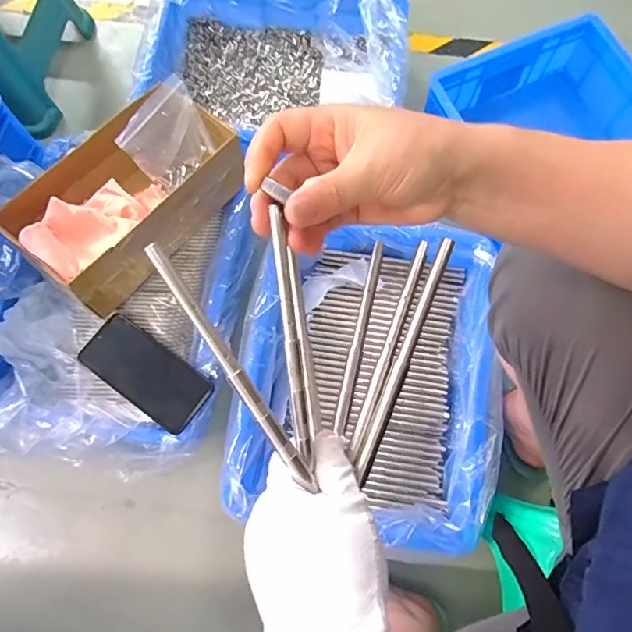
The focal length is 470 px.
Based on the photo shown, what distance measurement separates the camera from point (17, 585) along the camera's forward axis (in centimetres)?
65.0

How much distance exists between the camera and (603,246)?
27.9 cm

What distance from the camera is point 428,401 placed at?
64.9 cm

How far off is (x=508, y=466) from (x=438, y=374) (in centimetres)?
16.9

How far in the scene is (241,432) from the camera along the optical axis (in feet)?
1.794

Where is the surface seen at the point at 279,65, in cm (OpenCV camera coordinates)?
(-6.5, -44.8, 83.6)

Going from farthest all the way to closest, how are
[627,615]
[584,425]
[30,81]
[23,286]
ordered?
[30,81], [23,286], [584,425], [627,615]

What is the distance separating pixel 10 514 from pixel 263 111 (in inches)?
29.24

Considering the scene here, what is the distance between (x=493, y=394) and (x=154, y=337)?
43.7 cm

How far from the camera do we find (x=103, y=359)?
0.585m

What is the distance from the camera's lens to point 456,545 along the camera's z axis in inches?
20.75

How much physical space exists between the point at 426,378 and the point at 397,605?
28.1cm

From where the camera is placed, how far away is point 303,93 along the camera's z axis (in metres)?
0.812

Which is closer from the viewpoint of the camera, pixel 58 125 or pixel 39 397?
pixel 39 397

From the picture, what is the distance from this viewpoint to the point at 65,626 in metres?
0.638

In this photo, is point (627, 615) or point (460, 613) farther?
point (460, 613)

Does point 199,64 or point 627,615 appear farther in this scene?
point 199,64

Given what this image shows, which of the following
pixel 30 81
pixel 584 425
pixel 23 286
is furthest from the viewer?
pixel 30 81

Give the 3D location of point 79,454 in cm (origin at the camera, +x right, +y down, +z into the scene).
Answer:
(-31.6, 18.5, 62.4)

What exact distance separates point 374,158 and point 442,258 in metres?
0.068

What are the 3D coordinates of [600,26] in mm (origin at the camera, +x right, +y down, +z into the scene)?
(453, -462, 743)

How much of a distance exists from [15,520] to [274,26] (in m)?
0.905

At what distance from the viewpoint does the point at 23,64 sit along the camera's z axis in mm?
755
